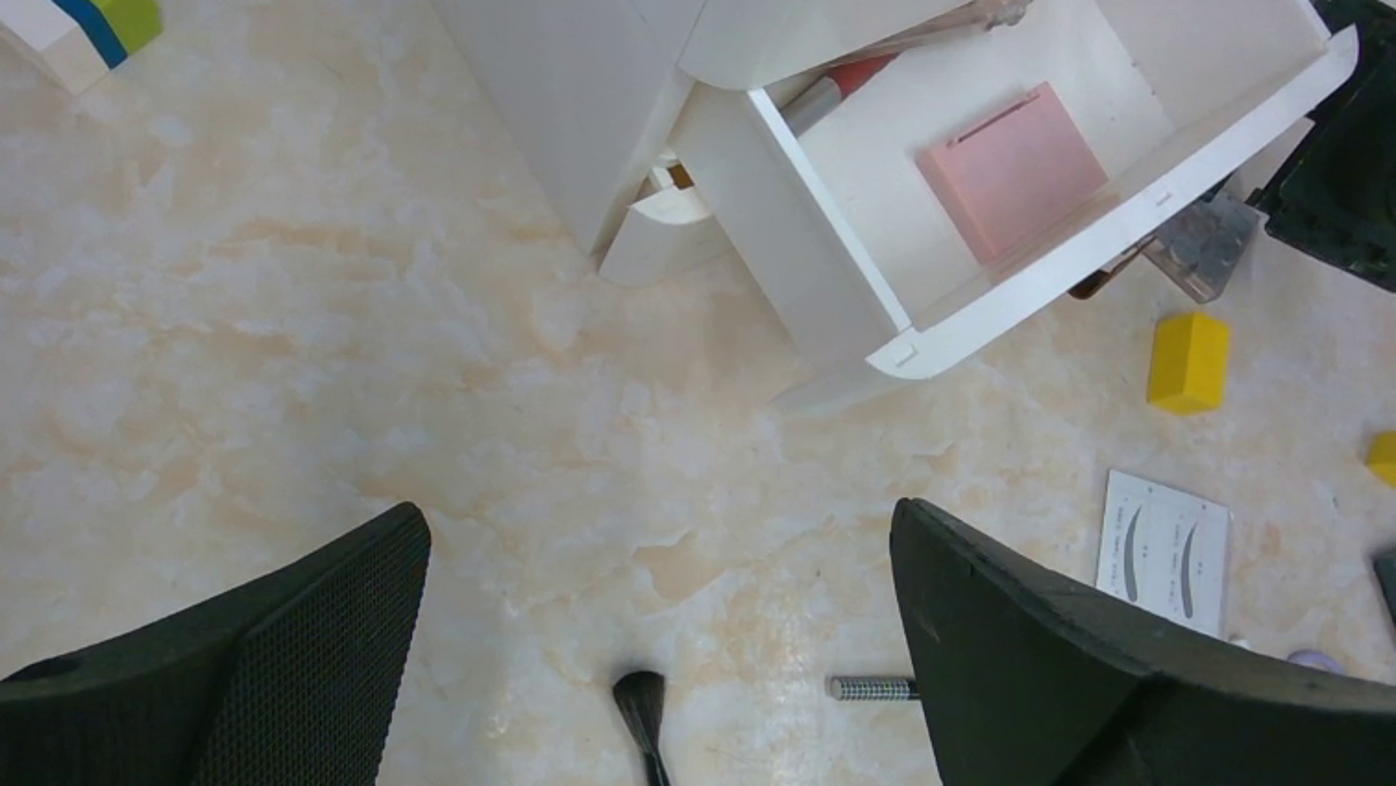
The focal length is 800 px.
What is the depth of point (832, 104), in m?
0.316
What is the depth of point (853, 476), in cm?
39.3
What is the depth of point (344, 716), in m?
0.110
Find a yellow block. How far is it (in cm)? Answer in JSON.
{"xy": [1186, 380], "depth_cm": 42.5}
